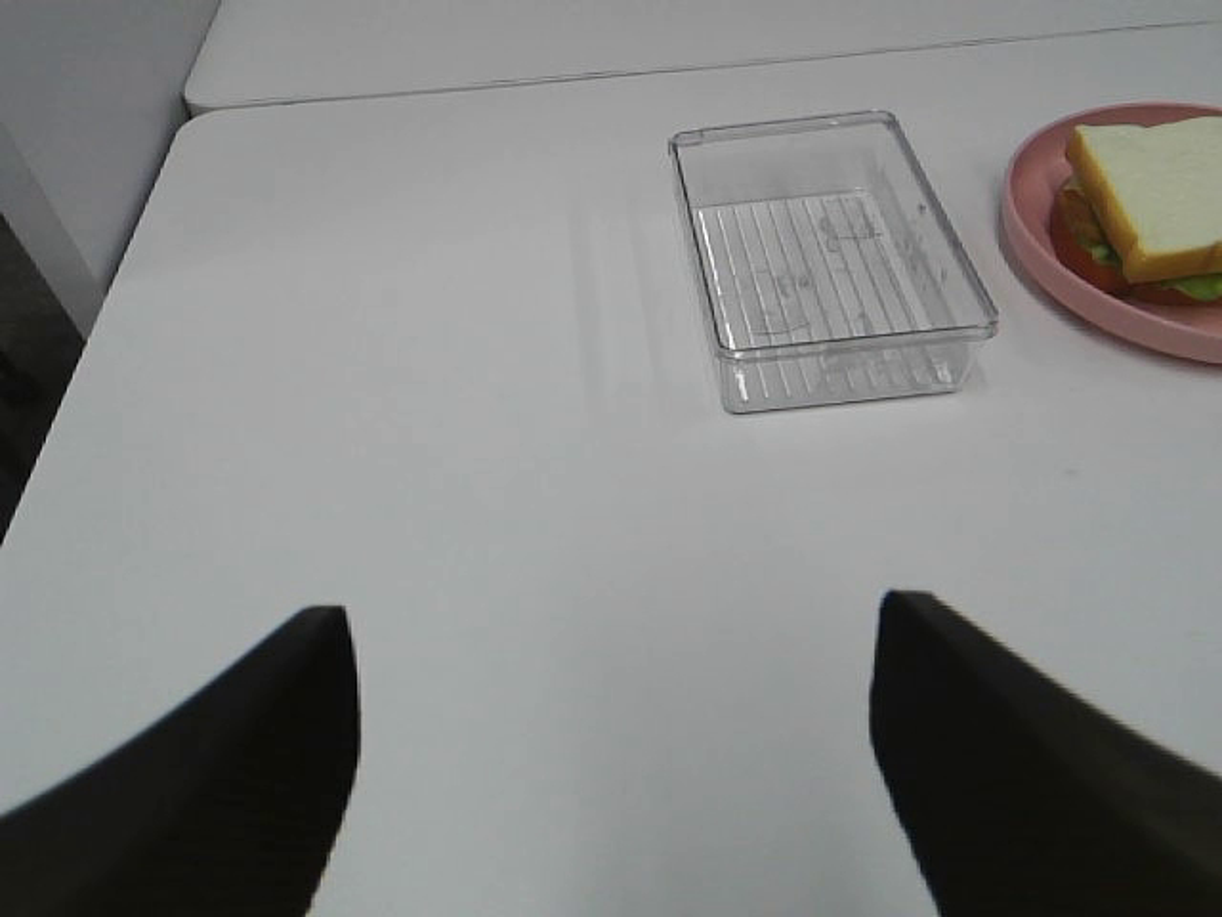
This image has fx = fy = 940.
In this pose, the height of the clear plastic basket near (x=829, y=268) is 47 mm.
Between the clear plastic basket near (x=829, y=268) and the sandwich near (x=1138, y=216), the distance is 154 mm.
